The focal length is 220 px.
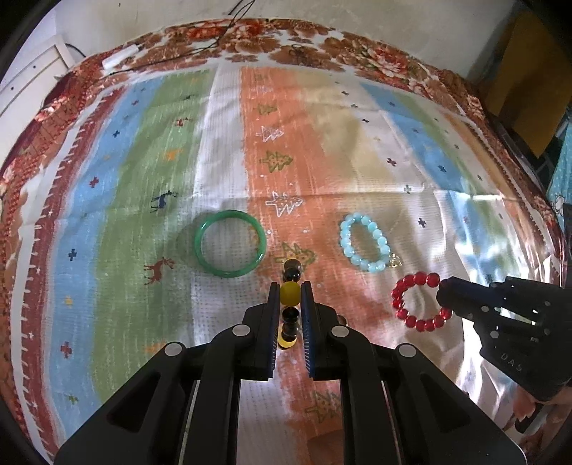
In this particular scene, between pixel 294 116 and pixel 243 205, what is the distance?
20.2 cm

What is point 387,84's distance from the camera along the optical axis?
53.4 cm

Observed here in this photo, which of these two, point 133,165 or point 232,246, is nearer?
point 232,246

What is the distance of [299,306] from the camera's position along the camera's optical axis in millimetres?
120

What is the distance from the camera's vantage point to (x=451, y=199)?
309mm

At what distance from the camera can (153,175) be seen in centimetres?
23.6

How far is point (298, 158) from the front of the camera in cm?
28.8

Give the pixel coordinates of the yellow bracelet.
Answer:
(289, 294)

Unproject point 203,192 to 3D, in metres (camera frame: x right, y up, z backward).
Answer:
(-0.100, 0.051, -0.237)

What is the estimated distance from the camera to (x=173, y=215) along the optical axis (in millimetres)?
217

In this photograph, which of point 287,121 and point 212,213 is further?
point 287,121

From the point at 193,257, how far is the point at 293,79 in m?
0.441

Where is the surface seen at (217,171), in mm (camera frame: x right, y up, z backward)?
(-90, 81, -255)

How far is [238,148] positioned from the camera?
0.279 m

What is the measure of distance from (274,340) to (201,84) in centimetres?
48.3

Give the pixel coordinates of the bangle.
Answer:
(230, 248)

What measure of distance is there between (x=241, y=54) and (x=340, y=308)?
660 mm

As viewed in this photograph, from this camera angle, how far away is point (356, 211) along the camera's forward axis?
26.2 cm

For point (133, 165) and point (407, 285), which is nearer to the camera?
point (407, 285)

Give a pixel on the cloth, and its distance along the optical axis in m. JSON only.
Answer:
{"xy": [143, 200], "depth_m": 0.217}
